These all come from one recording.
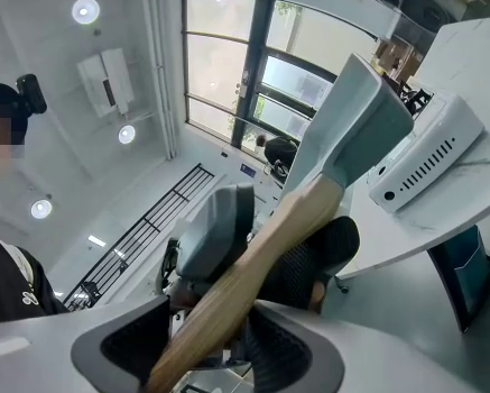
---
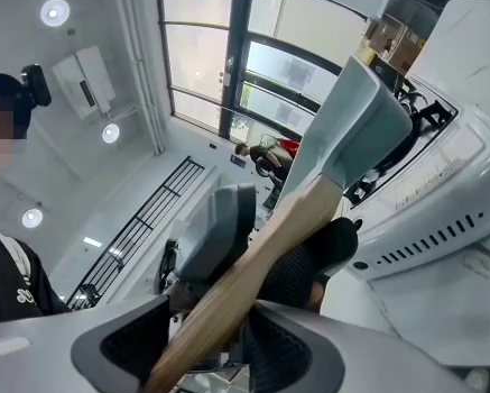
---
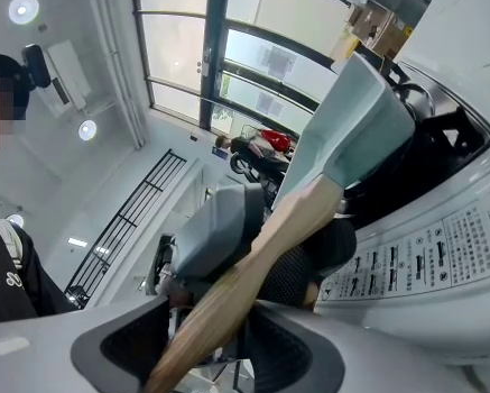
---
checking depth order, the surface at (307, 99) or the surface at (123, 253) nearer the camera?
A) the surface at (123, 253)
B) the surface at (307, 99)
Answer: B
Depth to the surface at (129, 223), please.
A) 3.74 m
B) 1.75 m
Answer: A
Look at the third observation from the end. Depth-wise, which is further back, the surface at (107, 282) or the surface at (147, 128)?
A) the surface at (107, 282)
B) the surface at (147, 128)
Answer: B
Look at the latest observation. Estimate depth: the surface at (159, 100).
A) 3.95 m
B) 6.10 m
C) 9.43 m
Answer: A
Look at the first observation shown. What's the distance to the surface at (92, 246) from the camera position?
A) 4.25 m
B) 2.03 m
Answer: A
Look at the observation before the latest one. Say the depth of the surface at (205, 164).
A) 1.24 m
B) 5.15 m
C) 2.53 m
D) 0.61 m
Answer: B
